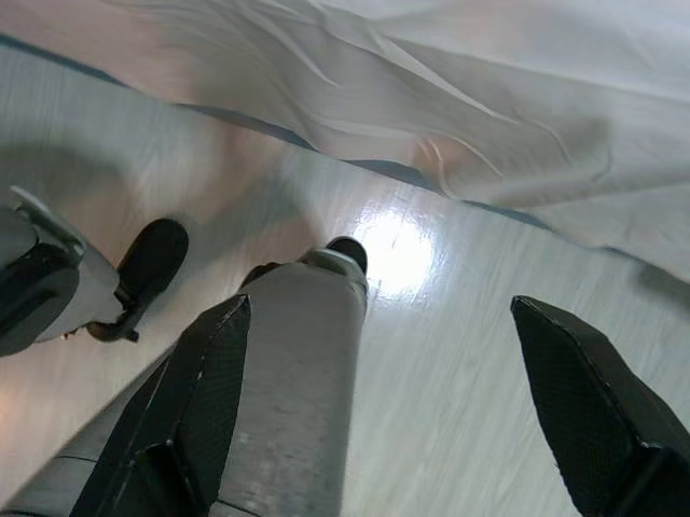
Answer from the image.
| the spot at column 465, row 144 depth (from camera) | 0.300 m |
| line length the spot at column 114, row 474 to the spot at column 490, row 85 | 0.224 m |
| distant one of the spot at column 446, row 373, the spot at column 673, row 123 | the spot at column 446, row 373 |
